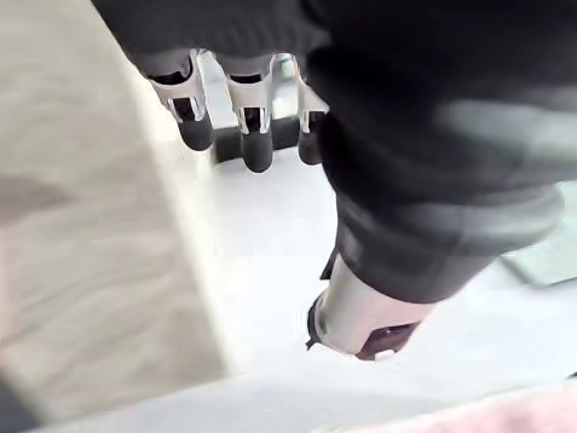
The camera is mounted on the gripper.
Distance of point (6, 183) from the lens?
0.219 meters
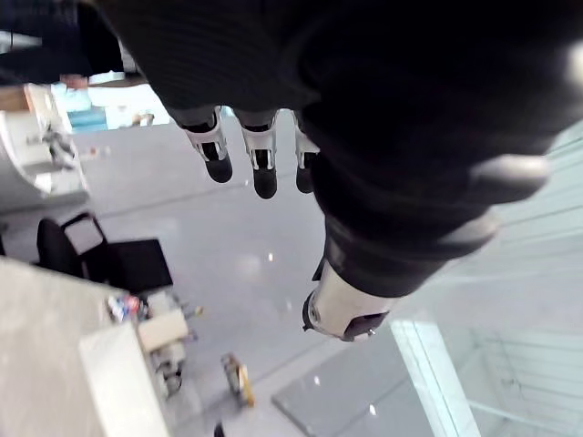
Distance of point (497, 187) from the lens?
0.061 meters
